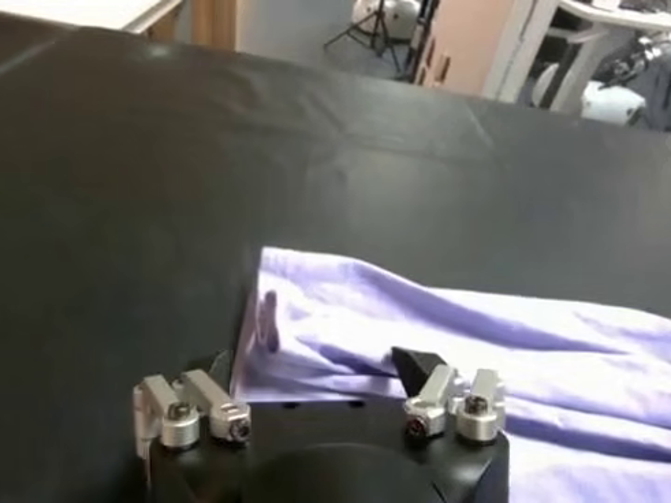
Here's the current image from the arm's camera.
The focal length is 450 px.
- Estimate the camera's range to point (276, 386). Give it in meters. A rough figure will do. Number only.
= 0.25
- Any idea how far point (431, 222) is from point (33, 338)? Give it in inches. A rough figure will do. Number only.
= 12
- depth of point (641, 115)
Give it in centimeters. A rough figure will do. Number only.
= 270
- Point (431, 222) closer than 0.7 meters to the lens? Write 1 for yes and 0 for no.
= 1
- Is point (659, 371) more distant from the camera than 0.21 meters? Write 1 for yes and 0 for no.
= 1
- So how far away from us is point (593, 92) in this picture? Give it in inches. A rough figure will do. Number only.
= 102
